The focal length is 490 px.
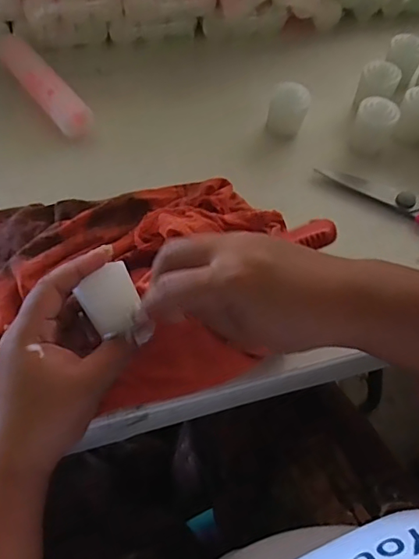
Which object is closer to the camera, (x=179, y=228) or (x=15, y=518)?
(x=15, y=518)

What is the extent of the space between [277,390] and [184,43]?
0.435 m

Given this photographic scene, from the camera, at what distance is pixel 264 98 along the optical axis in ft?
1.727

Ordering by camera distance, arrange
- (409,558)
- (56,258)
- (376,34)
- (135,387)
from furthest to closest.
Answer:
(376,34), (56,258), (135,387), (409,558)

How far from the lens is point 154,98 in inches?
20.87

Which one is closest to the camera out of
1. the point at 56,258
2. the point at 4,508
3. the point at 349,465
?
the point at 4,508

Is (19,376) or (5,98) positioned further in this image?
(5,98)

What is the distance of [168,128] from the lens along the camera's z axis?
51.8 centimetres

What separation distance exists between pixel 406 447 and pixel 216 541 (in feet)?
2.011

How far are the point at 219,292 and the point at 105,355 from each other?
3.33 inches

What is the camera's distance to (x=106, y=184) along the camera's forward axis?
481mm

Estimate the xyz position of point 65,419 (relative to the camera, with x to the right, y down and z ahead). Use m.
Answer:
(-0.085, 0.082, 0.289)

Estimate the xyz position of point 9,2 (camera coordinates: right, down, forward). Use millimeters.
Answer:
(-211, -292, 525)

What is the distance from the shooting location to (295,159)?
0.493 m

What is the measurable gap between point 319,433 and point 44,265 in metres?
0.299

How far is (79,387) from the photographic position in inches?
11.41

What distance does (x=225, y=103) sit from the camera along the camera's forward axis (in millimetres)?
526

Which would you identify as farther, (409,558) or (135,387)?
(135,387)

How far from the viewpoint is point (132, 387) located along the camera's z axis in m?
0.339

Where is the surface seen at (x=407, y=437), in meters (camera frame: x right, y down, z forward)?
(0.397, 0.318, 0.989)

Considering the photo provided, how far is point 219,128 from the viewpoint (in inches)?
20.38

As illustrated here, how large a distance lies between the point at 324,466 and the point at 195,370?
0.199m

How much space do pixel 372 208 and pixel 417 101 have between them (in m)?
0.123
